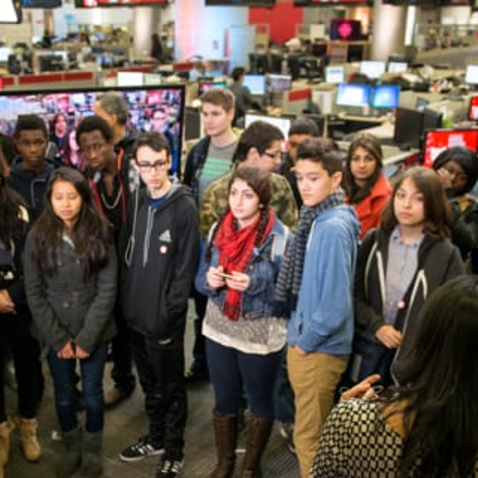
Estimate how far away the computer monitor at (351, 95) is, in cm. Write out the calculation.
Edges: (335, 95), (371, 95)
Physical span ≈ 38.9 cm
Span in pixels = 371 - 335 = 36 px
Focal length ≈ 730 px
Distance = focal length * physical span / span in pixels = 730 * 38.9 / 36 = 788.8 cm
